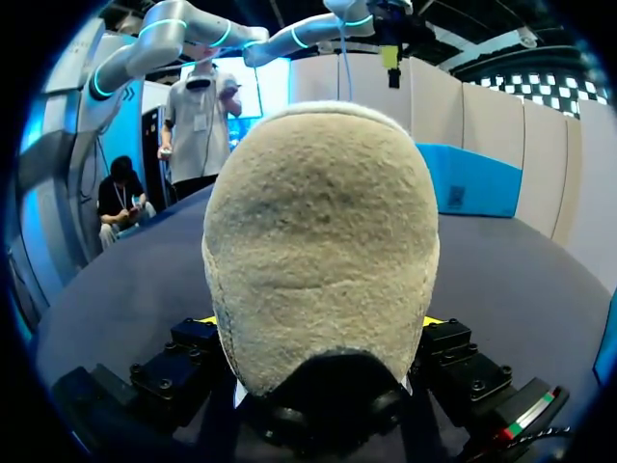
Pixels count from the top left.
Q1. How far is the spot at (x=434, y=161) beyond the spot at (x=488, y=231) as seen from the camera in inches? Tell me briefly.
A1. That's about 3.1in.

Q2. How far does the spot at (x=365, y=292) lie from the point of view of this shot in inches? Tell me briefly.
A2. Estimated at 2.1in.

Q3. What's the straight distance from the spot at (x=352, y=355) over to the spot at (x=488, y=231) in inches? Tell me briefly.
A3. It comes to 15.3in.

